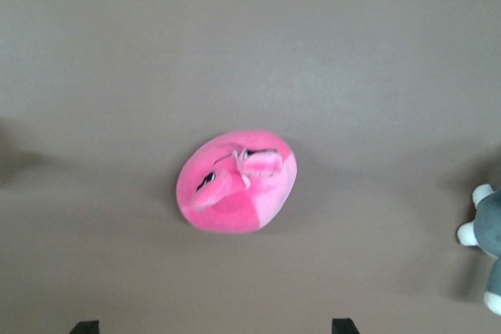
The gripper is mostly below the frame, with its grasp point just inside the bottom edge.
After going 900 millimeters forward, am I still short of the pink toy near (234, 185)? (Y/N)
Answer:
N
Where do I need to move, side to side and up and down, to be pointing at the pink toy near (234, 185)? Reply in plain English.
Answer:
For the TCP to aim directly at the pink toy near (234, 185), the required in-plane correction is 4 millimeters to the right and 14 millimeters up.
